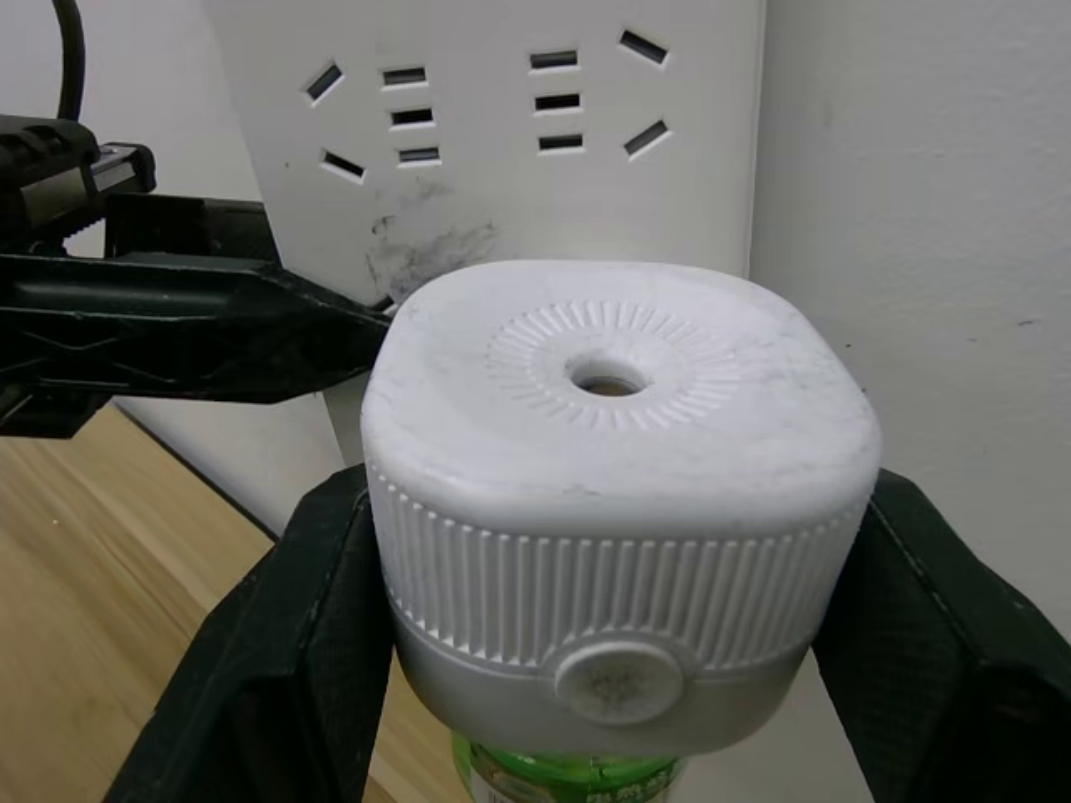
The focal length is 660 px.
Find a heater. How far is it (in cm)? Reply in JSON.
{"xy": [618, 501], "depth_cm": 5.9}
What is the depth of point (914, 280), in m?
0.125
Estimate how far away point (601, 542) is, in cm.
6.0
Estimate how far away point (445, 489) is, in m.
0.061
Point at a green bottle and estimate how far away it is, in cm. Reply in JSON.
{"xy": [571, 780], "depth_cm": 8.9}
